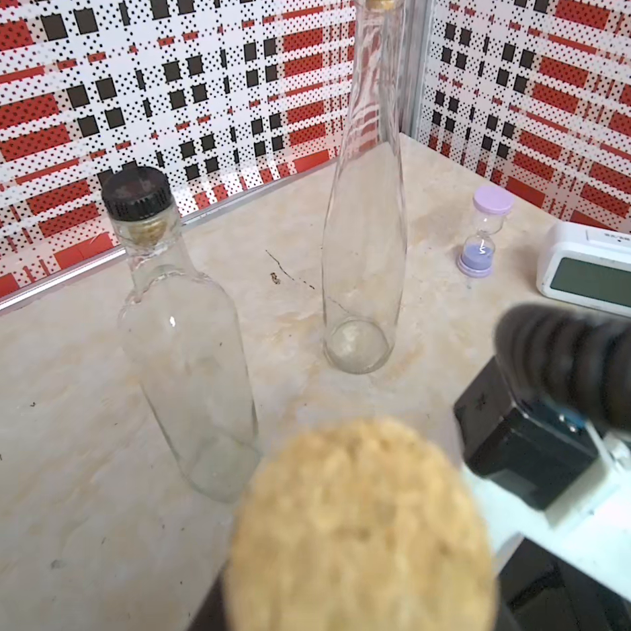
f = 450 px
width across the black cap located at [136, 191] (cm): 2.9
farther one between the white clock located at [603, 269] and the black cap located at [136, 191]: white clock
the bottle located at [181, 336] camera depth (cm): 24.9
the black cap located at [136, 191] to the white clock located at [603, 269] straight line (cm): 46.8
